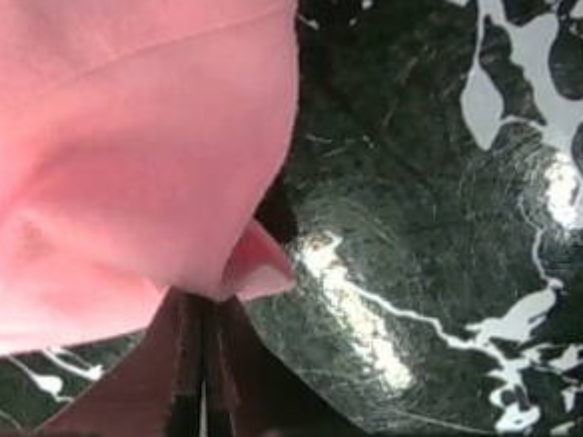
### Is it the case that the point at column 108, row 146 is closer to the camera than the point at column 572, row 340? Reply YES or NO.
YES

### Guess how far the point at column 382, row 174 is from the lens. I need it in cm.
14.2 cm

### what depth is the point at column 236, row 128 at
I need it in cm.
12.5 cm

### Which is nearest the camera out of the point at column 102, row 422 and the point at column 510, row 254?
the point at column 102, row 422

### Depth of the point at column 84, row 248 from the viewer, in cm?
13.6 cm

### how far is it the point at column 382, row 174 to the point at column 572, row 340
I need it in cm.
6.0 cm

